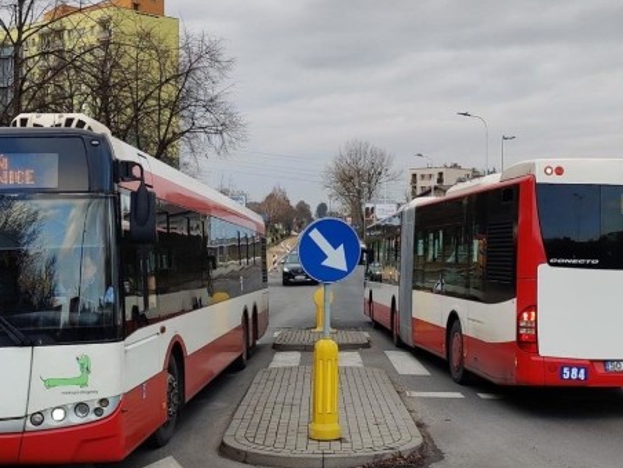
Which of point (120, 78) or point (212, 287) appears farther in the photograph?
point (120, 78)

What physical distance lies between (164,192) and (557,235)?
430 cm

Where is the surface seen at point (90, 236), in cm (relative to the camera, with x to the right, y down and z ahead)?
(-158, 2, 631)

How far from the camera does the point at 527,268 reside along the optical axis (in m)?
9.80

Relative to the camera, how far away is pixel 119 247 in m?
6.44

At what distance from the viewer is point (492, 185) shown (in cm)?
1107

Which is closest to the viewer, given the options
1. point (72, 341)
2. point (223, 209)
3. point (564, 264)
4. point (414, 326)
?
point (72, 341)

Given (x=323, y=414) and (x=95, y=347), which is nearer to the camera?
(x=95, y=347)

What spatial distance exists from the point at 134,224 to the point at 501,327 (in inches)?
212

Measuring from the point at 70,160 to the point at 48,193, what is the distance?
0.94ft

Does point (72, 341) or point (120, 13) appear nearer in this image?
point (72, 341)

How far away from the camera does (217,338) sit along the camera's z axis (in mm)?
11468

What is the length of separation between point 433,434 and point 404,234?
796cm

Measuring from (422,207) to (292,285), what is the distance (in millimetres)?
31806

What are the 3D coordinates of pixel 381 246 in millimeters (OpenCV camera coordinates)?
(1603, 289, 20646)

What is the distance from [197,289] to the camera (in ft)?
33.5

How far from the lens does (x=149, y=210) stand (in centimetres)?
643

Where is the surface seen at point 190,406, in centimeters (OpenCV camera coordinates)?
(-149, 213, 1090)

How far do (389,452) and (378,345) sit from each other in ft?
34.2

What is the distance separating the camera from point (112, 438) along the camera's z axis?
6.21 metres

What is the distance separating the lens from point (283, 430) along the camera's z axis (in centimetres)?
877

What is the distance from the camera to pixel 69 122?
7.59 m

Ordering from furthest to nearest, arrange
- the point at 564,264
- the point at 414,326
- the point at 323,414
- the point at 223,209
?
the point at 414,326 → the point at 223,209 → the point at 564,264 → the point at 323,414
